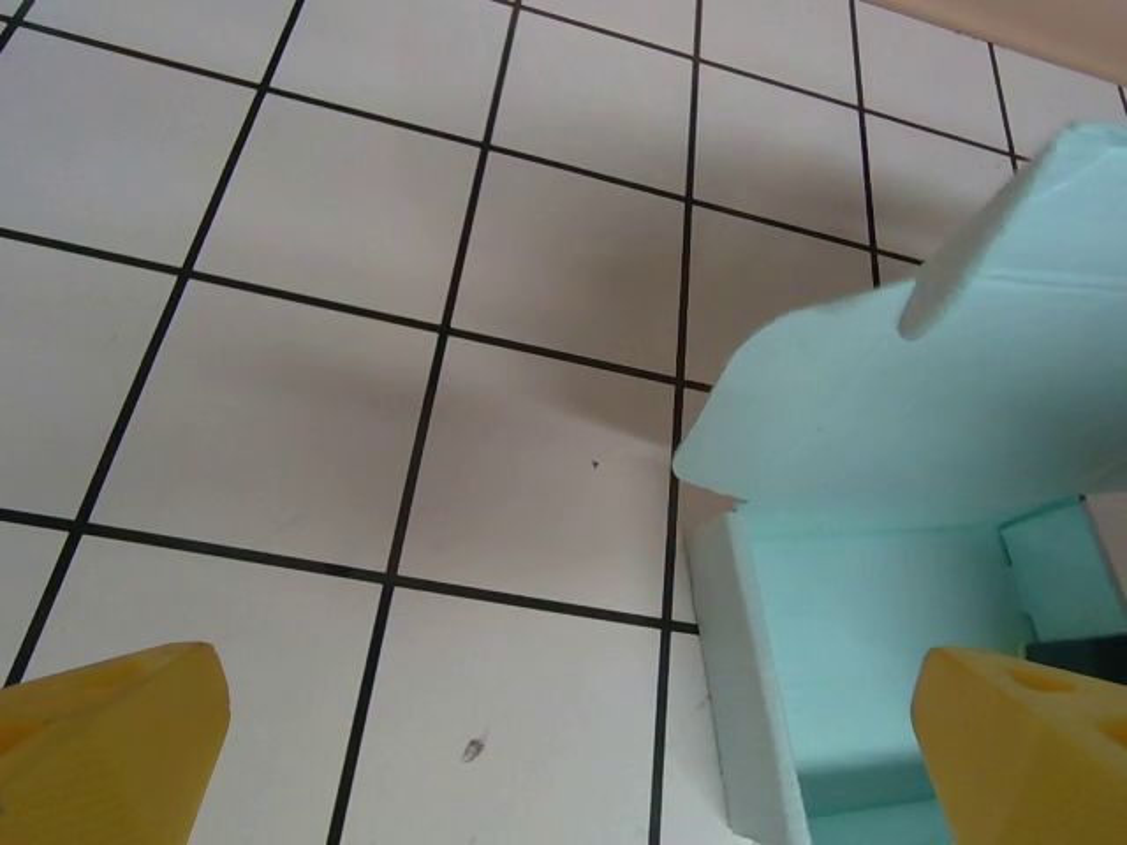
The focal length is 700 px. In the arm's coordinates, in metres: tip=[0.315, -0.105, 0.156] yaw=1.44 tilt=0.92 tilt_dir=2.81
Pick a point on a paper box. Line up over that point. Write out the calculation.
Paper box: pixel (881, 581)
Going straight down, the gripper lands at: (450, 716)
Gap right in the picture ≈ 0.169 m
Gap up in the picture ≈ 0.051 m
Picture right, in the arm's axes = (cos(yaw), sin(yaw)) = (cos(1.44), sin(1.44)) = (0.130, 0.991)
Picture up, in the arm's axes = (-sin(yaw), cos(yaw)) = (-0.991, 0.130)
Move = gap right × picture right + gap up × picture up = 0.169 × (0.130, 0.991) + 0.051 × (-0.991, 0.130) = (-0.029, 0.174) m
Target = tip + move = (0.315, -0.105) + (-0.029, 0.174) = (0.286, 0.069) m
Length of the move = √((-0.029)² + 0.174²) = 0.176 m
Lined up before moving (within 0.02 m)? 0.176 ≥ 0.02, so no
